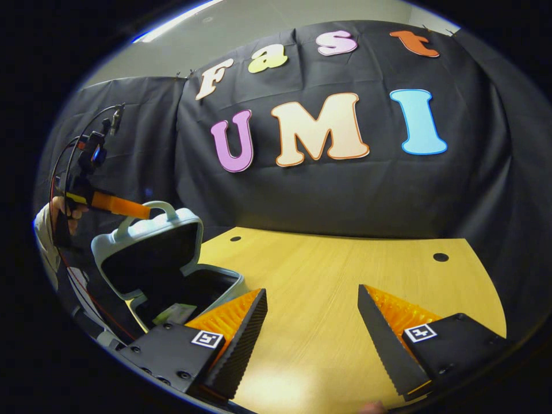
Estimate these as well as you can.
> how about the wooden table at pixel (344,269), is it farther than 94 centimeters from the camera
no
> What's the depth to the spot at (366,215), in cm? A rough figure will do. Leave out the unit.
65
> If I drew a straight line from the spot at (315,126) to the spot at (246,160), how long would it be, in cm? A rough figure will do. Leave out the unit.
35
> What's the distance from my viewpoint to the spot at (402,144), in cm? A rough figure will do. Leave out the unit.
52
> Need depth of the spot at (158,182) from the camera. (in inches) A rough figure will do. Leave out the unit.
39
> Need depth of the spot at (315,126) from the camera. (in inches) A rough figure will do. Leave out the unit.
25
